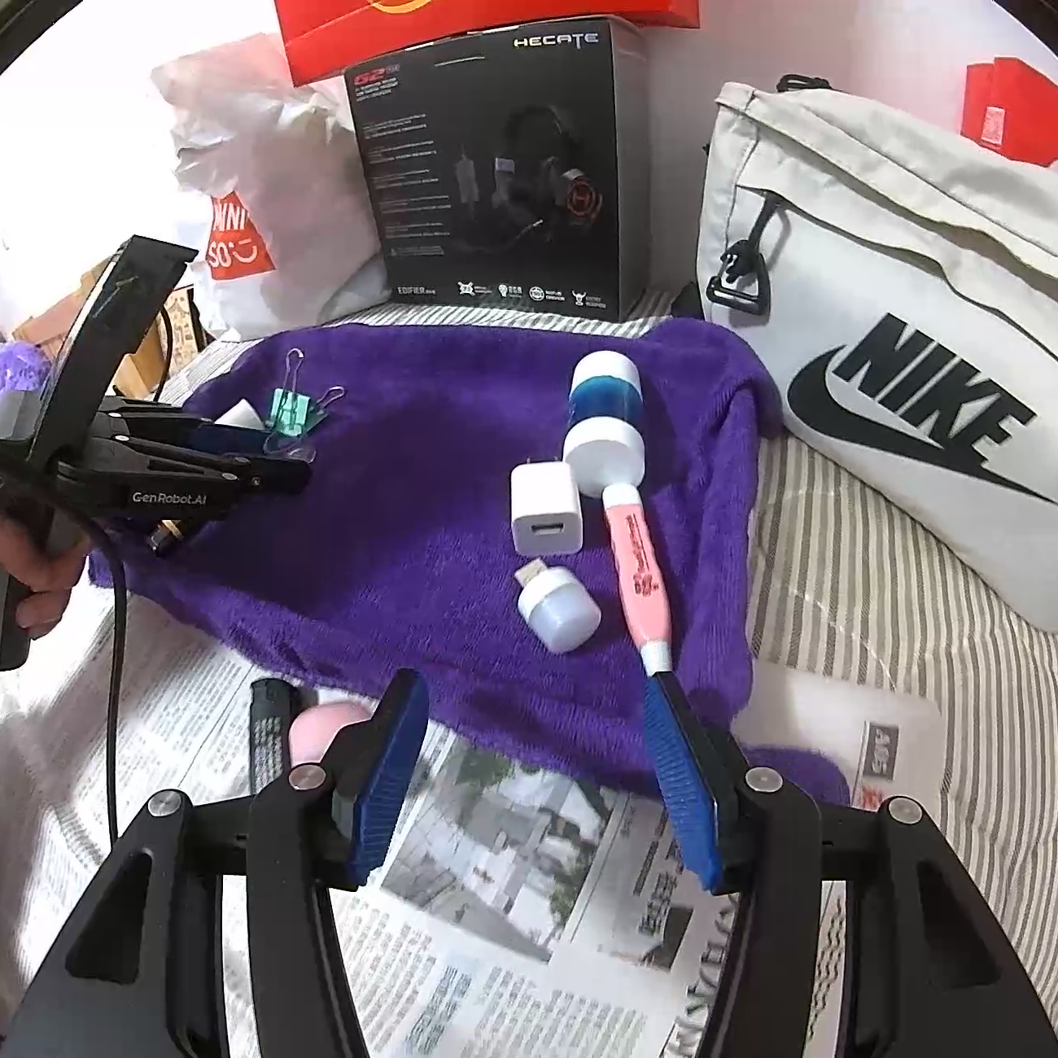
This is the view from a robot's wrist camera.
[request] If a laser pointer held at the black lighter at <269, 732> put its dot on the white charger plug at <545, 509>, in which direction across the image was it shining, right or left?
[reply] Right
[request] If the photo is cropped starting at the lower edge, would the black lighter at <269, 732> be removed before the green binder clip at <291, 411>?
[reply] Yes
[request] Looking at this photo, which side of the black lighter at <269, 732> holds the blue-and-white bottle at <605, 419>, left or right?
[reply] Right
